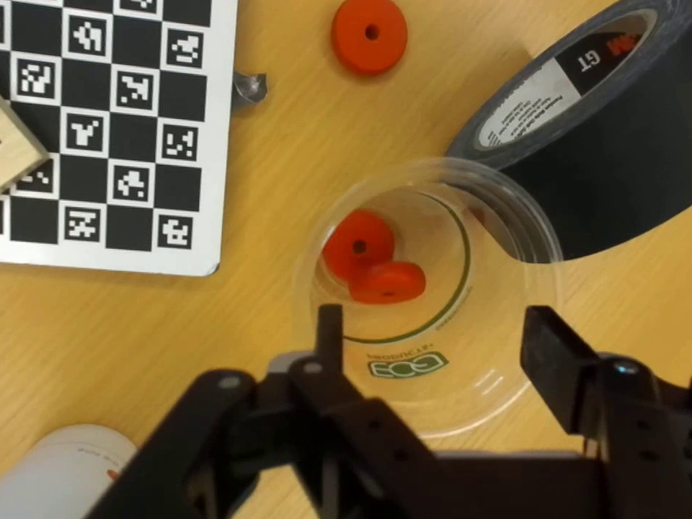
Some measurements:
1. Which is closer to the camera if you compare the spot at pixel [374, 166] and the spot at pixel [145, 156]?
spot at pixel [145, 156]
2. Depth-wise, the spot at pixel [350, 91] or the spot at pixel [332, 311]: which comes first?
spot at pixel [332, 311]
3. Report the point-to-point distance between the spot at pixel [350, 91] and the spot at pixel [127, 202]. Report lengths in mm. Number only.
119
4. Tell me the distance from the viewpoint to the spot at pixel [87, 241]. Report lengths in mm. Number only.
234
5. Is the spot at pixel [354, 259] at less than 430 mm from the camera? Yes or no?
yes
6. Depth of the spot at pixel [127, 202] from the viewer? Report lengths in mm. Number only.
234
